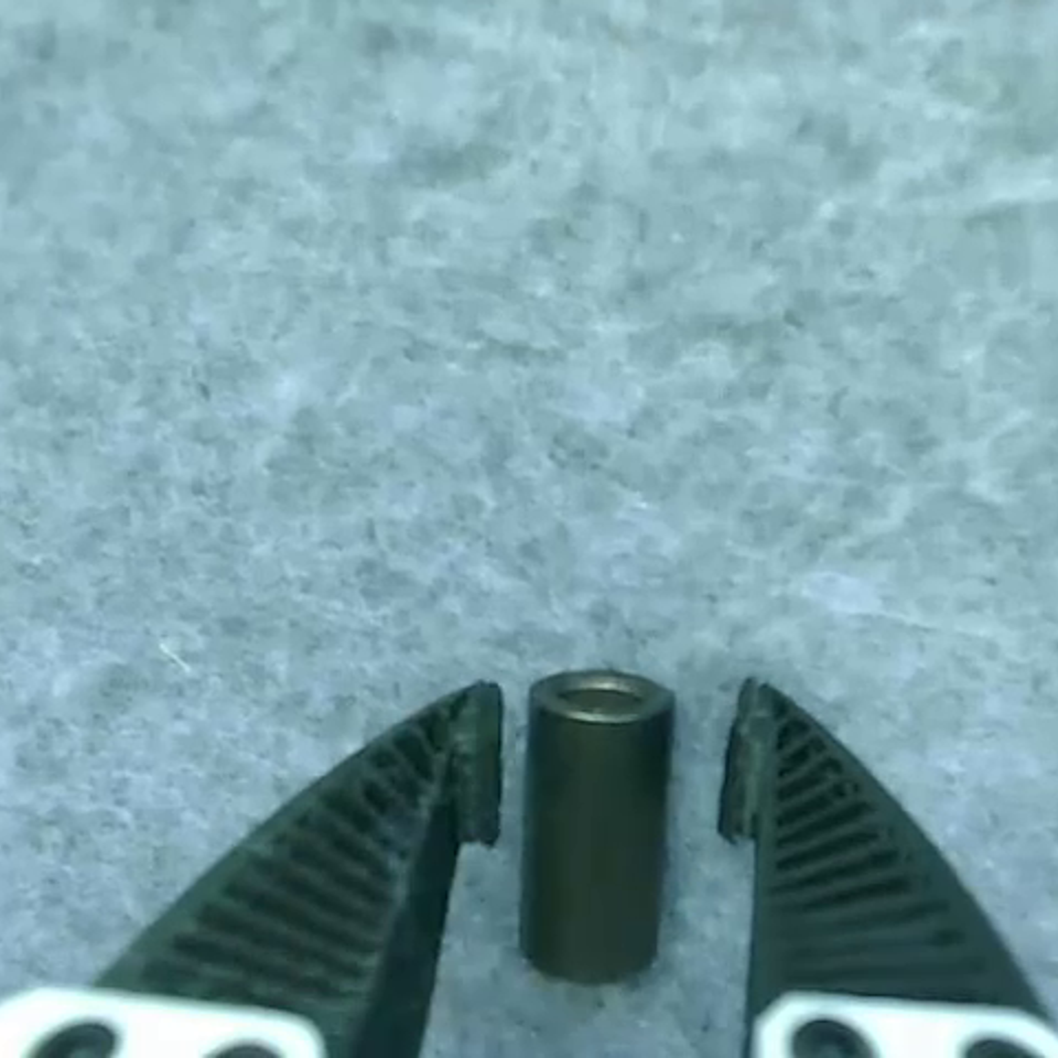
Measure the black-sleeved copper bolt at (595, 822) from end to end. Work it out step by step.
True size ~ 3.7 cm
Opposite edges: (587, 982), (603, 672)
Size in pixels = sqrt((603 - 587)**2 + (982 - 672)**2) = 310 px
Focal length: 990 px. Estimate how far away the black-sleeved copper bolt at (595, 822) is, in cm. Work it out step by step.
Distance from the camera = focal length * true size / size in pixels = 990 * 3.7 / 310 = 11.8 cm
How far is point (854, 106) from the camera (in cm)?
10.9
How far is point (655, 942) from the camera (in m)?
0.123
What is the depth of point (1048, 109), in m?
0.104
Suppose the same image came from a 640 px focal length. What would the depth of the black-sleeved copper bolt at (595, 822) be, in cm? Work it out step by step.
Distance from the camera = focal length * true size / size in pixels = 640 * 3.7 / 310 = 7.6 cm
